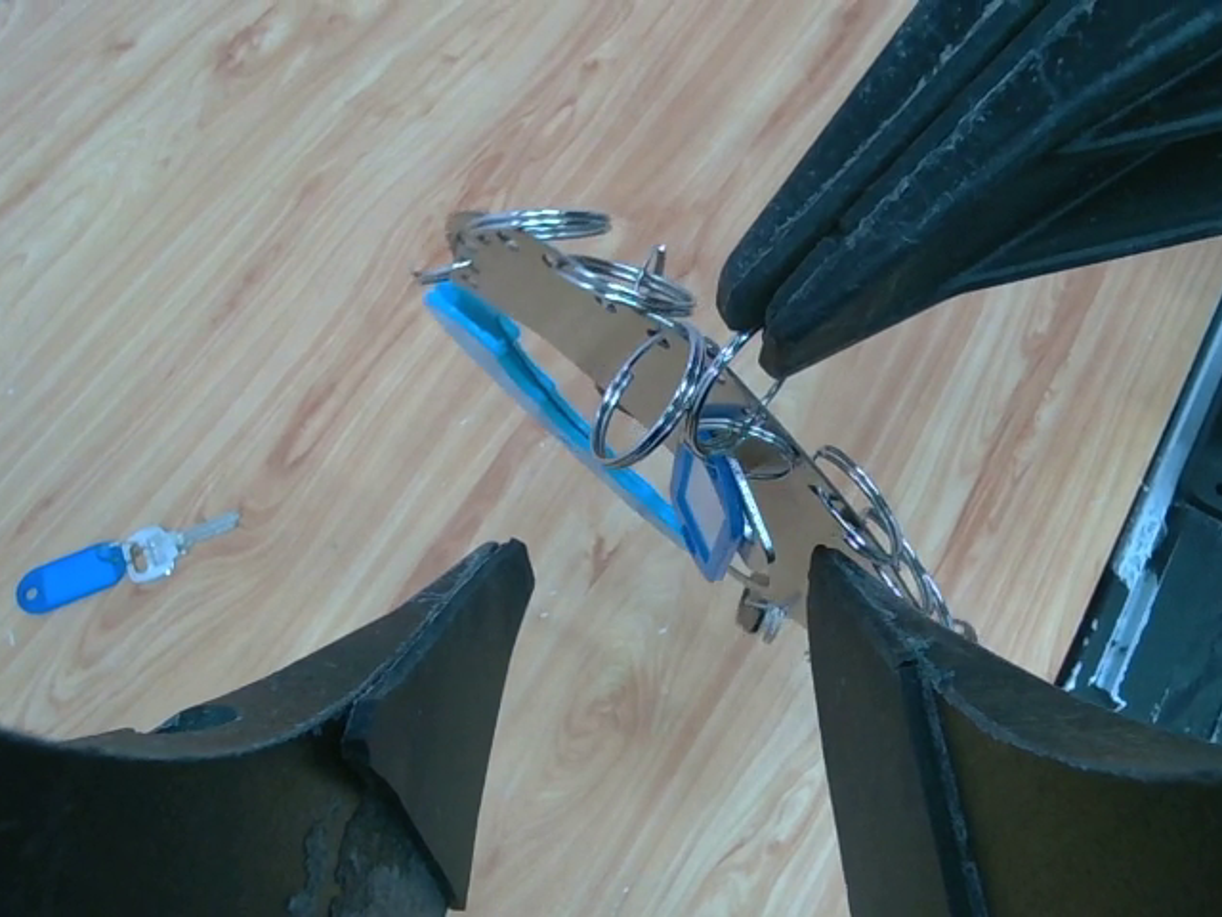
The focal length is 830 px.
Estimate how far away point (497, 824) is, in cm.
34.4
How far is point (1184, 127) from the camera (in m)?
0.09
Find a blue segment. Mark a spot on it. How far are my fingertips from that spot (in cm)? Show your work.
Where the fingertips would meet: pixel (657, 563), depth ≈ 14.9 cm
Blue segment: pixel (81, 574), depth ≈ 37.4 cm
Ahead = object depth − fingertip depth = 37.4 − 14.9 = 22.5 cm
Right of the fingertips ≈ -26.6 cm
Down from the fingertips ≈ 3.2 cm
Total distance = √(ahead² + right² + down²) = √(22.5² + (-26.6)² + 3.2²) = 35.0 cm
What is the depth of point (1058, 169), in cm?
9.1
